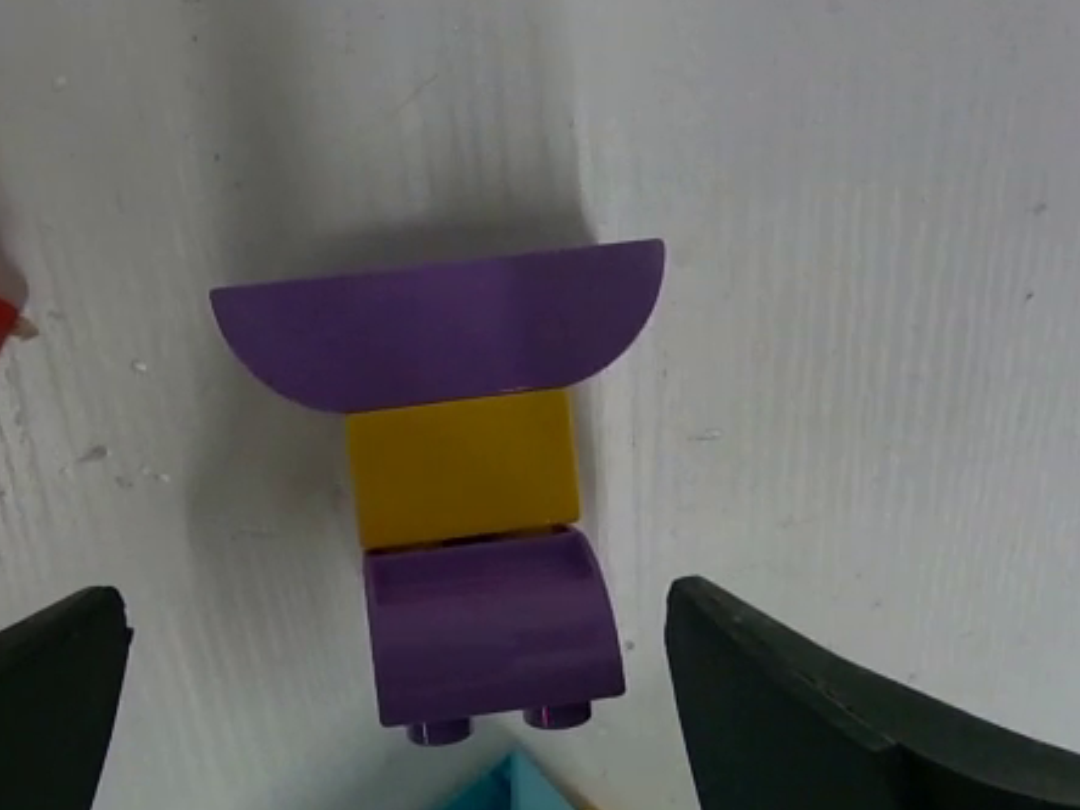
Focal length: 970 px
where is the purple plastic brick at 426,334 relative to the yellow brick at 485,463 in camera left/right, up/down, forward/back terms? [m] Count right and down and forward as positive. (-0.008, -0.018, -0.002)
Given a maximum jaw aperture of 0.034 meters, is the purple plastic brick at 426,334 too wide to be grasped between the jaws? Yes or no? No.
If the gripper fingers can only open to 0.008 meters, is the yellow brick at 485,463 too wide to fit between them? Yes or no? Yes.
